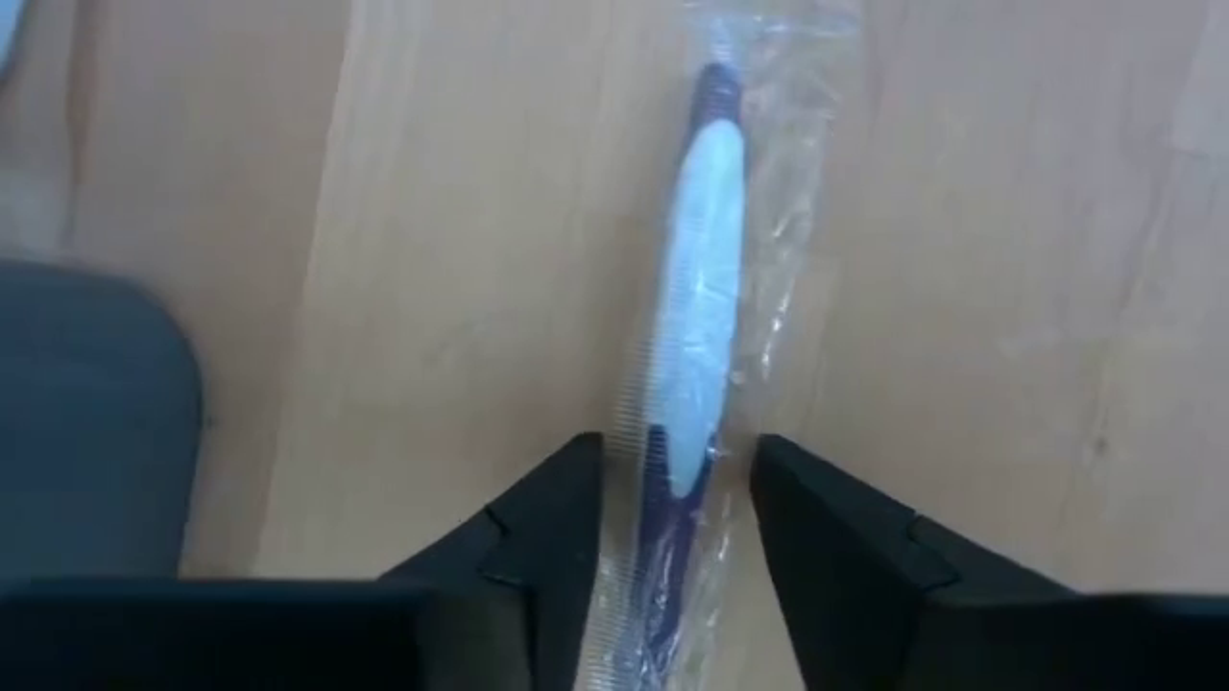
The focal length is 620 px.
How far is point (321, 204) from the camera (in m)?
0.103
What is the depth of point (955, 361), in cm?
9.8
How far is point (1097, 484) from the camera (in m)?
0.098
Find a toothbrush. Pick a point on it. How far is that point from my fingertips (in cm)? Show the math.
Where the fingertips would meet: at (677, 460), depth ≈ 11.0 cm
Toothbrush: at (701, 269), depth ≈ 9.1 cm
Forward = object depth − fingertip depth = 9.1 − 11.0 = -1.9 cm
Right of the fingertips ≈ 0.2 cm
Down from the fingertips ≈ -3.1 cm
Straight-line distance = √(forward² + right² + down²) = √((-1.9)² + 0.2² + (-3.1)²) = 3.6 cm
